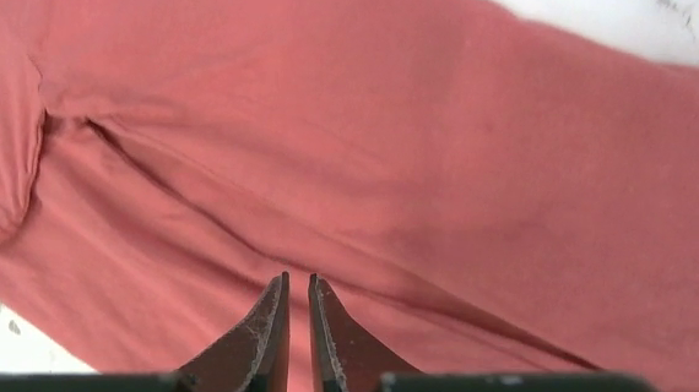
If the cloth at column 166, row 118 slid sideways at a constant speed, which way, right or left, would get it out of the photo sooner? left
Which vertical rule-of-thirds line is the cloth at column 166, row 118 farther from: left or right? right
